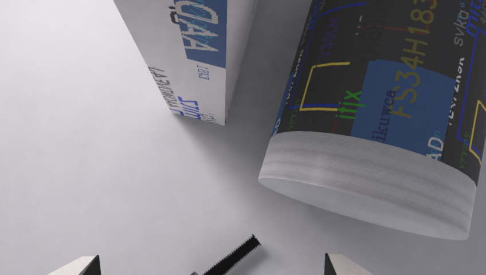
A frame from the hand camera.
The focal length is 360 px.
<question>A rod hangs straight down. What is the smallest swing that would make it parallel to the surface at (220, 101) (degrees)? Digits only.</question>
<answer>0</answer>
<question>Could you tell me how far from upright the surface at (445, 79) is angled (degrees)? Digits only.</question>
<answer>81</answer>
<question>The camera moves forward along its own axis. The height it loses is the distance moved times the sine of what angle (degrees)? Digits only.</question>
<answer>78</answer>
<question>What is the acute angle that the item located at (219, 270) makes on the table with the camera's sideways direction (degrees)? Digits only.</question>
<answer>38</answer>
